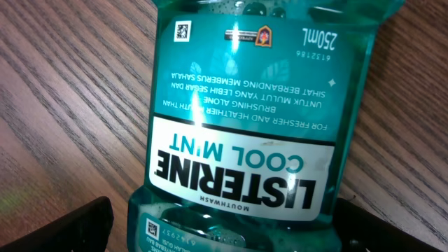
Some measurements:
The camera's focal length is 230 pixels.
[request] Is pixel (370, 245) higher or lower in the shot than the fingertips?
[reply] lower
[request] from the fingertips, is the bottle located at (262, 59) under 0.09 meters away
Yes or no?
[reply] yes
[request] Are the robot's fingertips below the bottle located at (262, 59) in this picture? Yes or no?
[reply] yes
